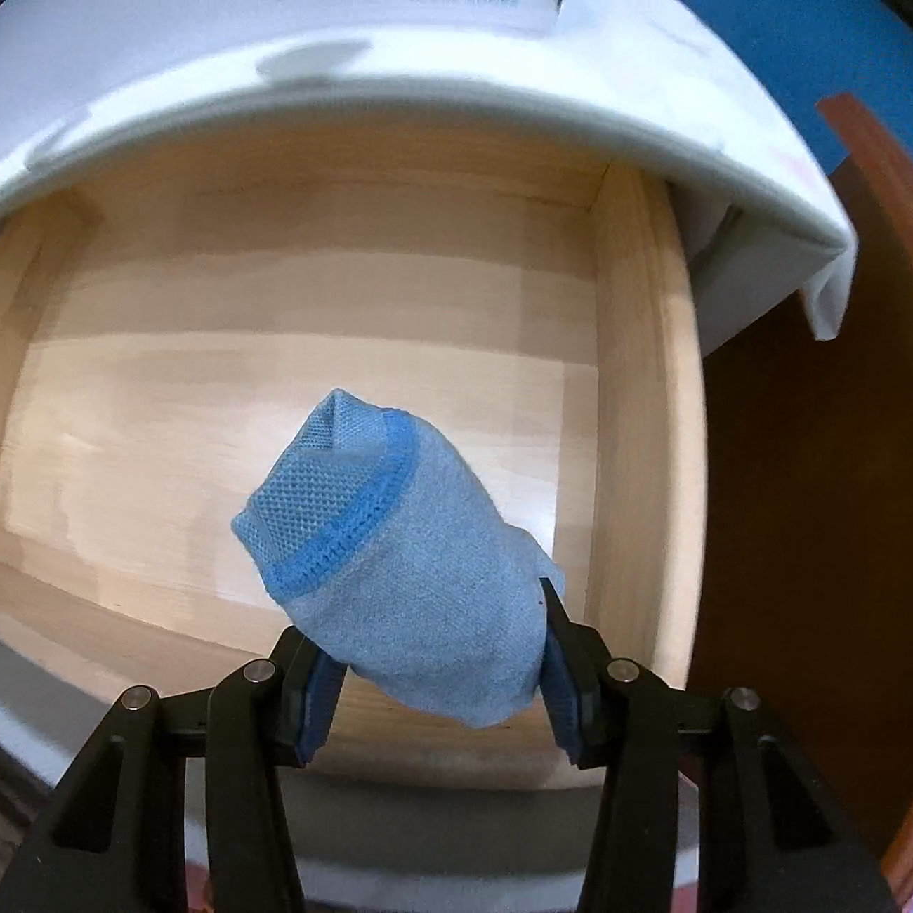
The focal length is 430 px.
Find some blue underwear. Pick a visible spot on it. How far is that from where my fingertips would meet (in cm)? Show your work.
Where the fingertips would meet: at (444, 596), depth ≈ 12.9 cm
Blue underwear: at (401, 555), depth ≈ 7.6 cm
Forward = object depth - fingertip depth = 7.6 - 12.9 = -5.3 cm
Right of the fingertips ≈ -0.8 cm
Down from the fingertips ≈ -2.2 cm
Distance = sqrt(forward^2 + right^2 + down^2) = sqrt((-5.3)^2 + (-0.8)^2 + (-2.2)^2) = 5.8 cm
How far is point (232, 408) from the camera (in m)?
0.207
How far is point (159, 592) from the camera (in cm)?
19.0
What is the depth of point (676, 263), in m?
0.136
